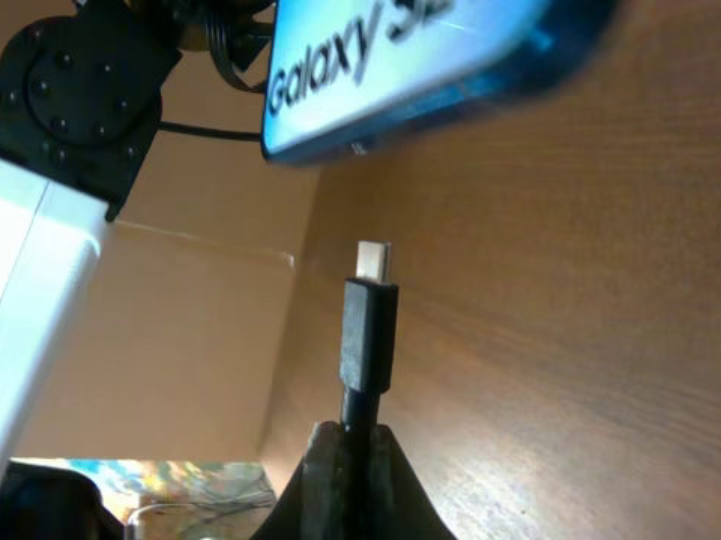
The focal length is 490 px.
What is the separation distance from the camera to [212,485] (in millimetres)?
2325

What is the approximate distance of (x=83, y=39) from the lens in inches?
7.54

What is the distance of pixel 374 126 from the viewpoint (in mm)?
62

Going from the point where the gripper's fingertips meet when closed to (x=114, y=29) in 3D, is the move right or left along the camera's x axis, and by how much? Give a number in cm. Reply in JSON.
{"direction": "left", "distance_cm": 9.9}

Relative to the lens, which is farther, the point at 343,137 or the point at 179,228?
the point at 179,228

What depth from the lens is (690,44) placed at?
1.029 feet

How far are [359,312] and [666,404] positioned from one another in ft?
0.920

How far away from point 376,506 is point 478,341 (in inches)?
15.68

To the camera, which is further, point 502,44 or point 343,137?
point 343,137

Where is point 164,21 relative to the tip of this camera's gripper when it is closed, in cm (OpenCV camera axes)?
(-8.5, -14.2, 11.4)

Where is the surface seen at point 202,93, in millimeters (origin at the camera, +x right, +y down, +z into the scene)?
(-243, -271, 745)

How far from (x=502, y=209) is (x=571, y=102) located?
105 millimetres

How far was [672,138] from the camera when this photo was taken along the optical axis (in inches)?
12.36

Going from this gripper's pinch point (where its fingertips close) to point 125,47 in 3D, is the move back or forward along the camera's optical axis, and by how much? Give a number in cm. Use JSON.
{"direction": "forward", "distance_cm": 10.2}

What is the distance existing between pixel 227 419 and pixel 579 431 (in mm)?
684

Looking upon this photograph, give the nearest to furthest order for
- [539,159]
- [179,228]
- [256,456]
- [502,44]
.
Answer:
[502,44], [539,159], [179,228], [256,456]

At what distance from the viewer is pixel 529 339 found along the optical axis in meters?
0.390

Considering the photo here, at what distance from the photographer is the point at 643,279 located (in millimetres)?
315

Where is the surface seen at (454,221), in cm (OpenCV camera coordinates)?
(9.8, -5.1, 50.8)

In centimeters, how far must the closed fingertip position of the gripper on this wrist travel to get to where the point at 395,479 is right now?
2.7

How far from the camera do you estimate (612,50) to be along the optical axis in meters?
0.368

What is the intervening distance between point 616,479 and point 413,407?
9.15 inches

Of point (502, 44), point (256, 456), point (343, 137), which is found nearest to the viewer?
point (502, 44)

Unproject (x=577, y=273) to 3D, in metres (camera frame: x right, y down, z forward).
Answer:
(0.162, 0.003, 0.361)

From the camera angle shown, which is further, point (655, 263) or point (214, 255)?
point (214, 255)

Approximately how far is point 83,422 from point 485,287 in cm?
69.8

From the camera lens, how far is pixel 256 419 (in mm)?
897
